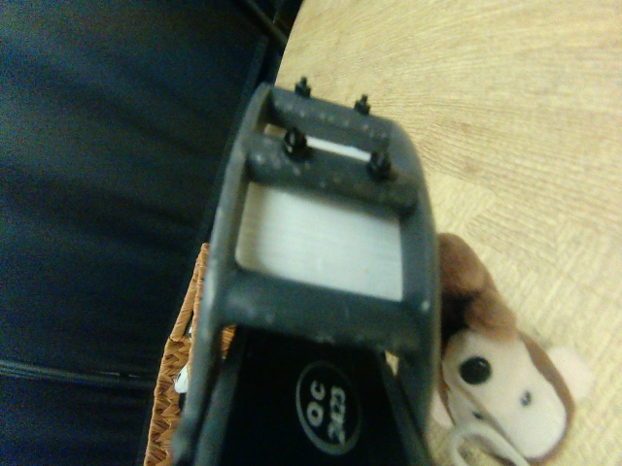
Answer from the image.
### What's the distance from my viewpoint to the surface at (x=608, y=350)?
7.8cm

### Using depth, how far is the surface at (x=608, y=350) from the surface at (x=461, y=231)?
6.0cm

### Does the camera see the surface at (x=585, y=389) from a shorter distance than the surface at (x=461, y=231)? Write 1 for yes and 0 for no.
1

